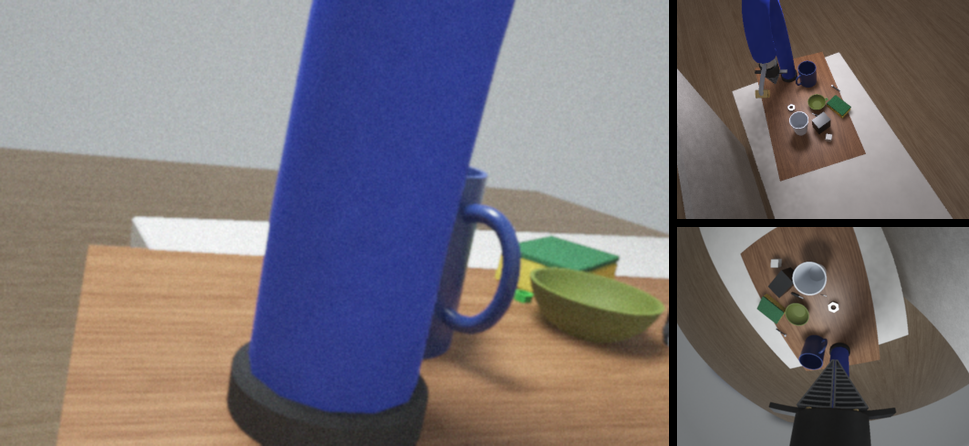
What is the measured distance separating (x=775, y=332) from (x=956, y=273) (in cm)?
68.6

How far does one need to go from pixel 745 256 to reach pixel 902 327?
66.5 centimetres

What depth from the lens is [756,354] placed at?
1.800 m

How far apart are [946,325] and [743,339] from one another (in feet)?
7.057

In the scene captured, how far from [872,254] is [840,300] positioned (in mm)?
185

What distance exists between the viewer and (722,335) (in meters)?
1.699

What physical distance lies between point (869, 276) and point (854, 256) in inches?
3.07

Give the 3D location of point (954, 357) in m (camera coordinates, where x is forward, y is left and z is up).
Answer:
(1.287, -2.338, -0.401)

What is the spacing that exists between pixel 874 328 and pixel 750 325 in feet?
5.058

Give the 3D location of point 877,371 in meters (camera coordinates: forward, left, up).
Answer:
(1.647, -0.793, -0.516)

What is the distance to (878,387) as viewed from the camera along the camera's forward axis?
1.935 m

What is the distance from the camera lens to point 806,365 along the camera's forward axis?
1.579 feet

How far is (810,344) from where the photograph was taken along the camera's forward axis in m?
0.458

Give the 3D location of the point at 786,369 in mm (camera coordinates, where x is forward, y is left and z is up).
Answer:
(1900, 588, -530)

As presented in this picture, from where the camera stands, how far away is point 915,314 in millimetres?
1037

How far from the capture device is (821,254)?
1.028ft

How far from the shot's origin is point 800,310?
0.438 metres

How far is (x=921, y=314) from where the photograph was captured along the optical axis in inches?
40.01
